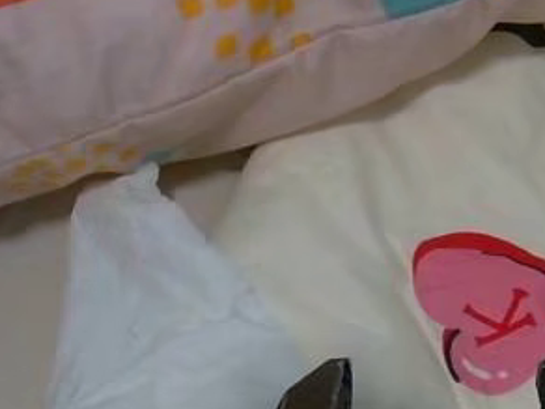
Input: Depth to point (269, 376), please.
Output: 26.9 cm
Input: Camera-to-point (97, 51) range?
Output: 27.7 cm
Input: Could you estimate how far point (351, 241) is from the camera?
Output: 31.2 cm
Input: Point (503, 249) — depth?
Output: 31.7 cm
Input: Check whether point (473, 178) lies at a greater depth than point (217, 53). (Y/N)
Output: Y
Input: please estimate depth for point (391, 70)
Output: 31.2 cm
